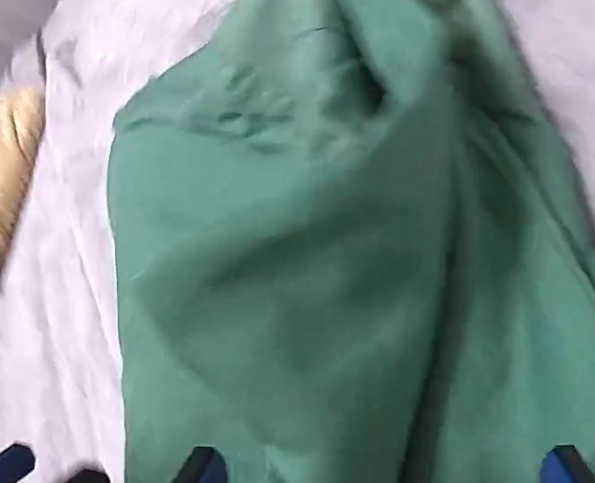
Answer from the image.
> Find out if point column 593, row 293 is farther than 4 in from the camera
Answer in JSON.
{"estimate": true}
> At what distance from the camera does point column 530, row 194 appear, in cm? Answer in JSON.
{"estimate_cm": 17.6}
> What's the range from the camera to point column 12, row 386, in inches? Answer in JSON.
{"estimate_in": 28.3}
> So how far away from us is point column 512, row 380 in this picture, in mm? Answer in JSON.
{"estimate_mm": 167}
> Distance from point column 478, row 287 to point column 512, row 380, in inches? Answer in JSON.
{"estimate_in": 1.4}
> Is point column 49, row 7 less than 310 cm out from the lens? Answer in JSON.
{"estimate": true}
